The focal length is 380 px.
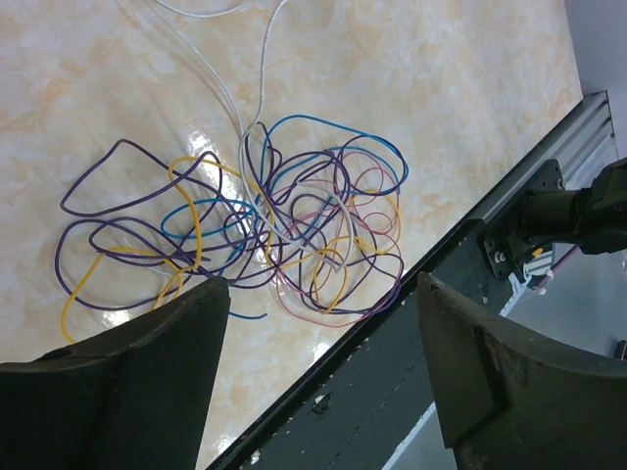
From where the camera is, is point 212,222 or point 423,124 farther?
point 423,124

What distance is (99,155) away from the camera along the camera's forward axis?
0.22 metres

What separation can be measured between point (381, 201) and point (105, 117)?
8.84 inches

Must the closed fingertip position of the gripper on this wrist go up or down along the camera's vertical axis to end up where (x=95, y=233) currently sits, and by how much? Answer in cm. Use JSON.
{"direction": "up", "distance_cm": 2.0}

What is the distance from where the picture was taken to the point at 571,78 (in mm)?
550

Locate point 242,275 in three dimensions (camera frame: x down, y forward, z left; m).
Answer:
(0.029, 0.275, 0.055)

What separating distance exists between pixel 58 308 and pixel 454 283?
35.2 cm

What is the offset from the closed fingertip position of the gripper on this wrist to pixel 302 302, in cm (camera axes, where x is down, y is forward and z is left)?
(3.4, 15.5, 1.4)

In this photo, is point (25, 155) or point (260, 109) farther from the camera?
point (260, 109)

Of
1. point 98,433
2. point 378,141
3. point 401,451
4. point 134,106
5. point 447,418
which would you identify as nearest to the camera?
point 98,433

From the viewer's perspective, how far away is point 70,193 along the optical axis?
212mm

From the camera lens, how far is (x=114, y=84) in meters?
0.22

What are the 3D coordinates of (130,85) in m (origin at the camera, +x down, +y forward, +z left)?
(-0.090, 0.228, 0.113)

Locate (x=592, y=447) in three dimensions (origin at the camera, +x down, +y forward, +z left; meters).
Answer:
(0.031, 0.056, -0.040)

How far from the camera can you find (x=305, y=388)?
0.31 meters

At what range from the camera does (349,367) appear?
333 mm

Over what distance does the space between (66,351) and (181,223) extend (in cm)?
17.7

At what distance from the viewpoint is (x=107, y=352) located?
0.07 meters

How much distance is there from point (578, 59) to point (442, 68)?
1.260ft

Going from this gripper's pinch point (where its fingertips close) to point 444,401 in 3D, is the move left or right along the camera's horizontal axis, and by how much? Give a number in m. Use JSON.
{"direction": "right", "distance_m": 0.037}

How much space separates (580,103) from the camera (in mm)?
606

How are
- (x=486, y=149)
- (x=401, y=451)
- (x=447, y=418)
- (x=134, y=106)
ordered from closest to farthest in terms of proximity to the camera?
(x=447, y=418)
(x=134, y=106)
(x=401, y=451)
(x=486, y=149)

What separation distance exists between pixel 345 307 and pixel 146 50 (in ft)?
0.78

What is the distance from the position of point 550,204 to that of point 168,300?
416 millimetres

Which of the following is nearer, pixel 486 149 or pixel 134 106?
pixel 134 106

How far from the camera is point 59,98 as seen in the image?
0.21 meters

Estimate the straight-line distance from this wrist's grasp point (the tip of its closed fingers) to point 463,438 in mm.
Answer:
71
